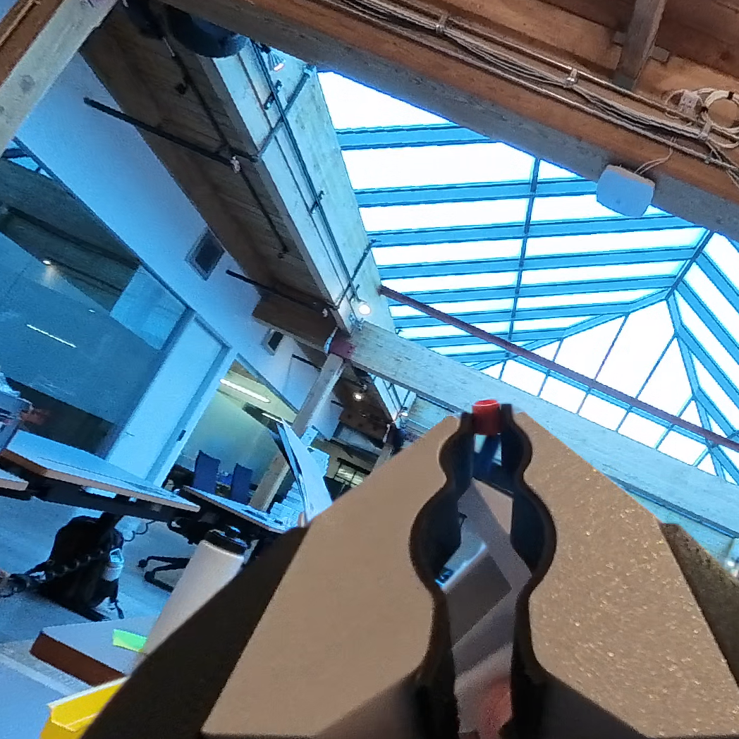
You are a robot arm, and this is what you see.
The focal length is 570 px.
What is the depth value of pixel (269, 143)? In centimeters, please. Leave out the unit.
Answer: 479.5
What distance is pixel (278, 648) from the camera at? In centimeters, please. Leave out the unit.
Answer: 7.3
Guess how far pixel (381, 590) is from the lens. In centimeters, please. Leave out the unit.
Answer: 8.0
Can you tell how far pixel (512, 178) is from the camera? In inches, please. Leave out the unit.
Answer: 201.4
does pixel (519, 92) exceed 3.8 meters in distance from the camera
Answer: No
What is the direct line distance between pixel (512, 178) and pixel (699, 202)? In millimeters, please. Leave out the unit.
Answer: 2868
